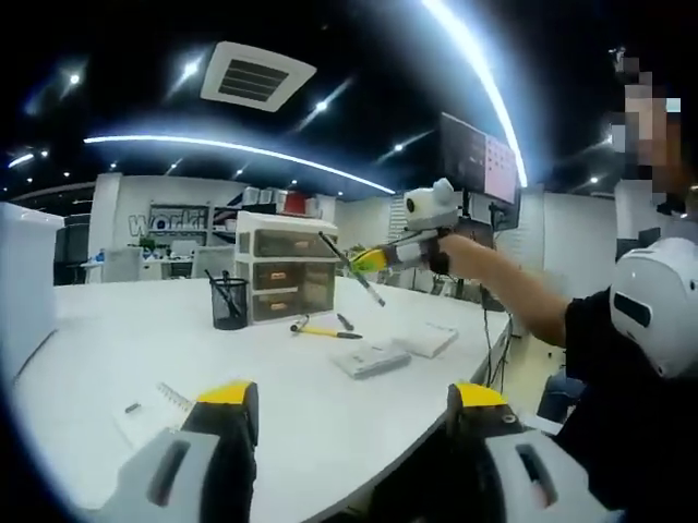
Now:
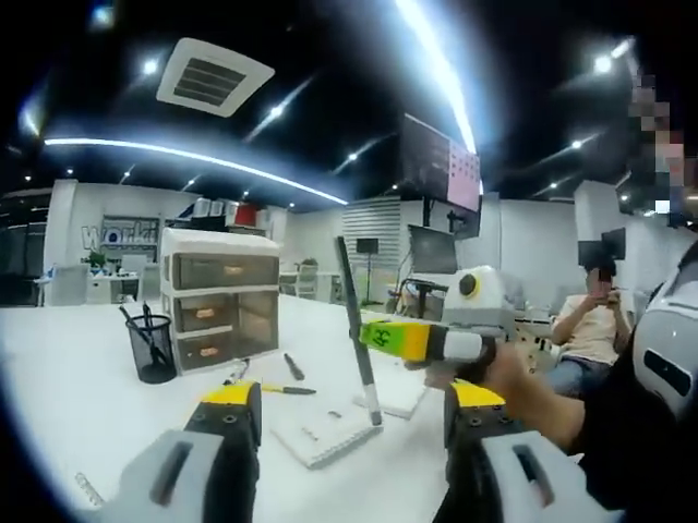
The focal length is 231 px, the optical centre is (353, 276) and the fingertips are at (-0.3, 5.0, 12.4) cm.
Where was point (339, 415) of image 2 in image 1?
[380, 349]
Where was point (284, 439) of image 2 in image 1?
[337, 362]
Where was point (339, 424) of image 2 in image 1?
[380, 354]
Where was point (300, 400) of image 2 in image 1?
[350, 341]
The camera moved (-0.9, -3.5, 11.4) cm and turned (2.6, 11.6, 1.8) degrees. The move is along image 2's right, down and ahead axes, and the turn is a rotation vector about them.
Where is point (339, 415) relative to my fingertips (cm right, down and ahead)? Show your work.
Match in image 1: (380, 349)
Lens distortion: too large to triangulate
Estimated depth ≈ 24.7 cm
Right of the camera ≈ -1.7 cm
Down from the camera ≈ 17.2 cm
Offset = (right, down, depth) − fingertips = (-1.7, 17.2, 24.7) − (-0.3, 5.0, 12.4) = (-1.4, 12.2, 12.3) cm
Between the fingers? no
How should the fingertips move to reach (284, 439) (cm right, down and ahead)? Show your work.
Match in image 1: (337, 362)
Lens distortion: too large to triangulate
Estimated depth ≈ 19.5 cm
Right of the camera ≈ -7.5 cm
Down from the camera ≈ 17.6 cm
Offset = (right, down, depth) − fingertips = (-7.5, 17.6, 19.5) − (-0.3, 5.0, 12.4) = (-7.2, 12.6, 7.1) cm
Between the fingers? no
